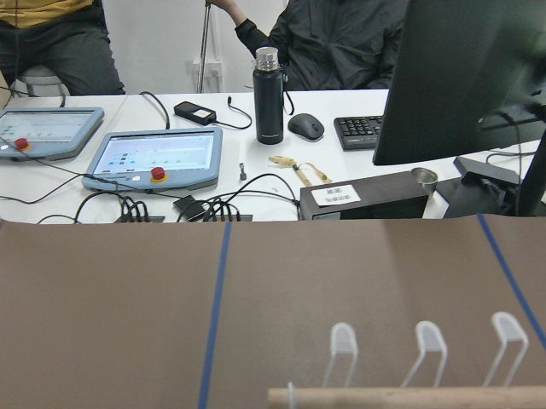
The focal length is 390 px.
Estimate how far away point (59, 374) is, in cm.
45.2
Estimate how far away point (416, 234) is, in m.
0.601
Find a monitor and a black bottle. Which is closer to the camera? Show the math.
Monitor: at (471, 64), depth ≈ 57.8 cm
Black bottle: at (268, 74), depth ≈ 88.0 cm
Comparison: 57.8 < 88.0
Closer to the camera: monitor
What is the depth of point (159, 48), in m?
2.323
